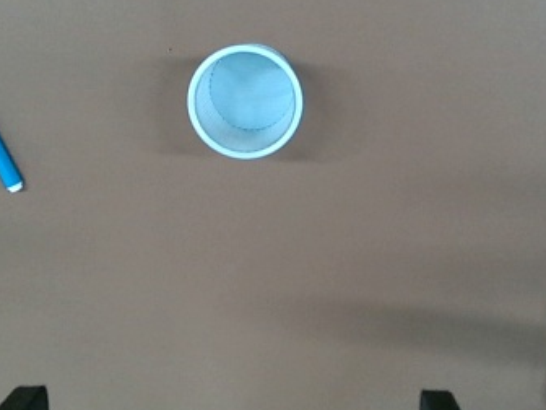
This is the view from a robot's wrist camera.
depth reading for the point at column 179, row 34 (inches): 22.5
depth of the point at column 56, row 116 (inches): 23.6
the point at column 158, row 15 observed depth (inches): 22.3
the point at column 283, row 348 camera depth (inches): 26.3
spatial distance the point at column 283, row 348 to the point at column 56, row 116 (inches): 12.9
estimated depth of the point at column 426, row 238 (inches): 24.7
